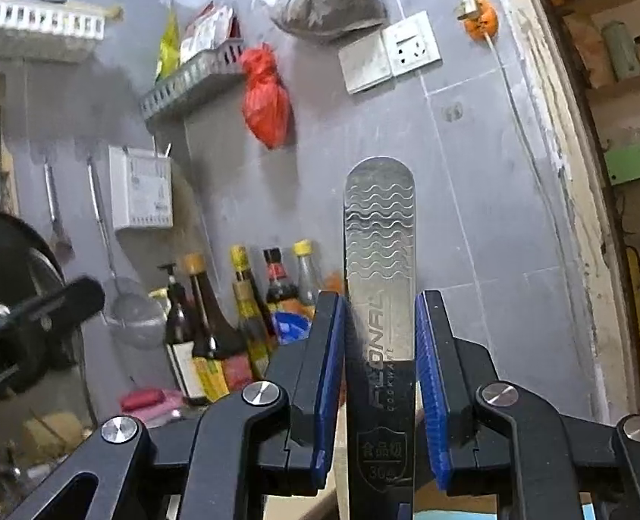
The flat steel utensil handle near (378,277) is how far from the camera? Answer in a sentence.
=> Looking through the camera, the flat steel utensil handle near (378,277) is about 11.7 cm away.
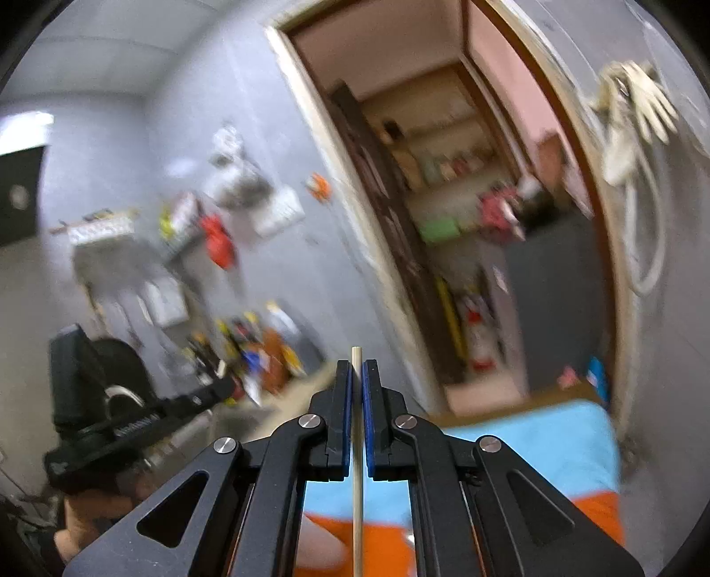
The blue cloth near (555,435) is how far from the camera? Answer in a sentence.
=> Looking through the camera, the blue cloth near (555,435) is about 24.9 cm away.
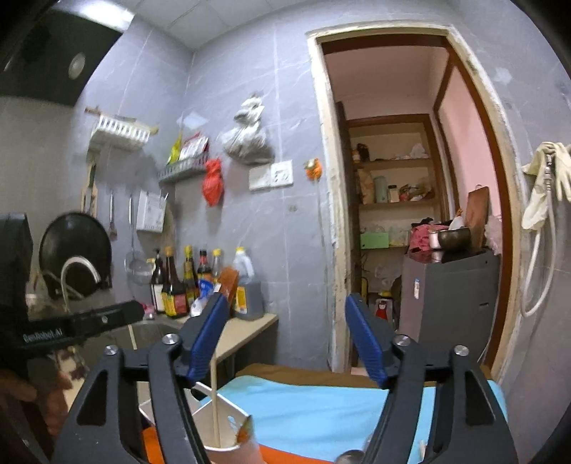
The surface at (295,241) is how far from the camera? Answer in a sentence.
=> Looking through the camera, the surface at (295,241) is about 75.8 cm away.
